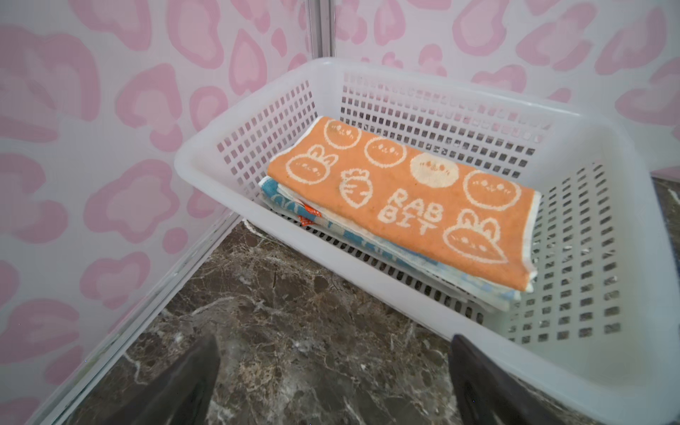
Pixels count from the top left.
(1) Which of the orange towel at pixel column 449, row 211 and the white basket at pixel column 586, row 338 is closer to the fingertips?
Solution: white basket
